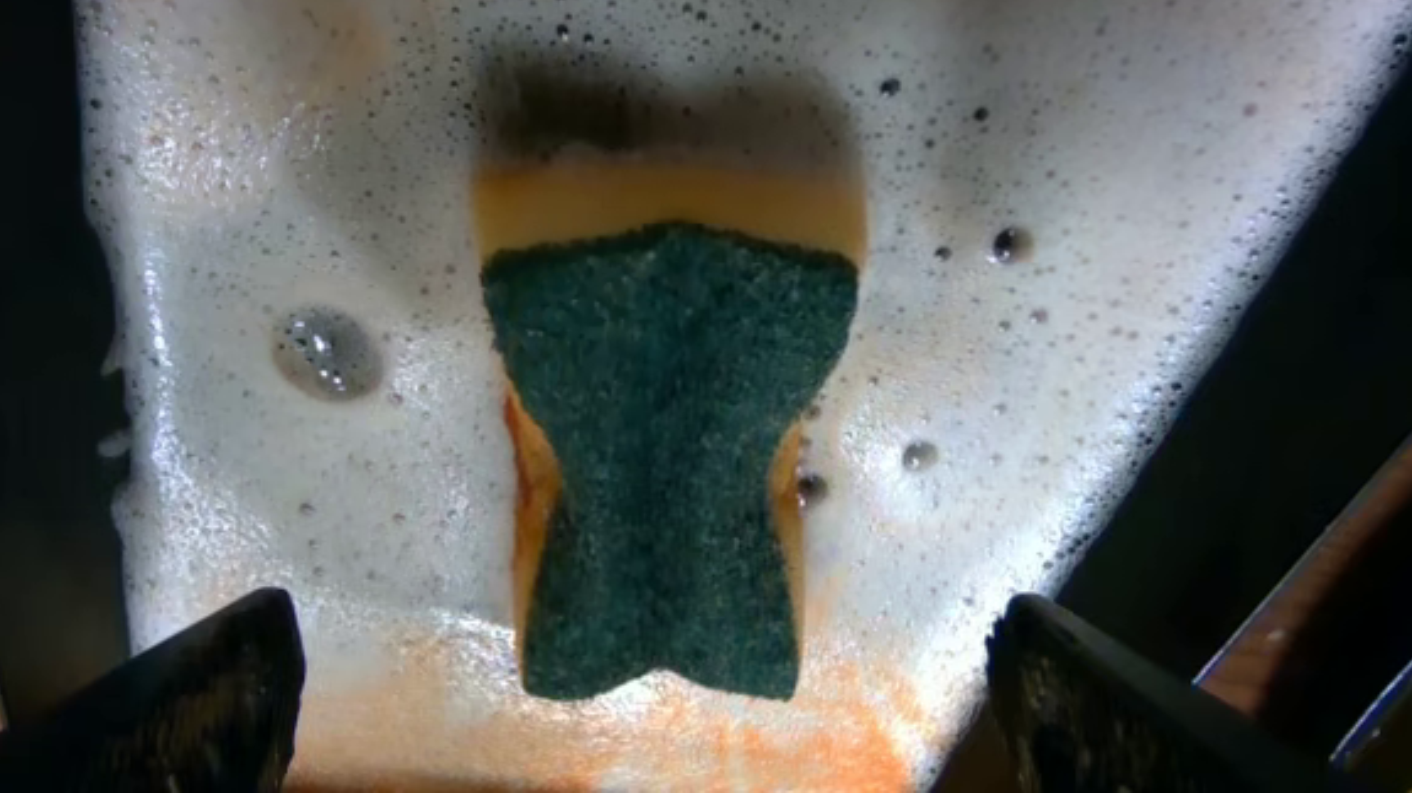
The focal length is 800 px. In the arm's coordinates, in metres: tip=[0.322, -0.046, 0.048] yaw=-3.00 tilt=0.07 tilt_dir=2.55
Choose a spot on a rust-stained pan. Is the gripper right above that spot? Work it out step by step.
Rust-stained pan: at (298, 202)
Spot straight below the gripper: (626, 410)
Error right in the image ≈ -0.049 m
Error up in the image ≈ 0.037 m
Image right, in the arm's axes = (cos(yaw), sin(yaw)) = (cos(-3.00), sin(-3.00)) = (-0.990, -0.141)
Image up, in the arm's axes = (-sin(yaw), cos(yaw)) = (0.141, -0.990)
Move = error right * image right + error up * image up = -0.049 * (-0.990, -0.141) + 0.037 * (0.141, -0.990) = (0.054, -0.030) m
Goal = tip + move = (0.322, -0.046) + (0.054, -0.030) = (0.376, -0.076) m
Length of the move = sqrt(0.054^2 + (-0.030)^2) = 0.062 m
Lined up (within 0.02 m)? 0.062 >= 0.02, so no
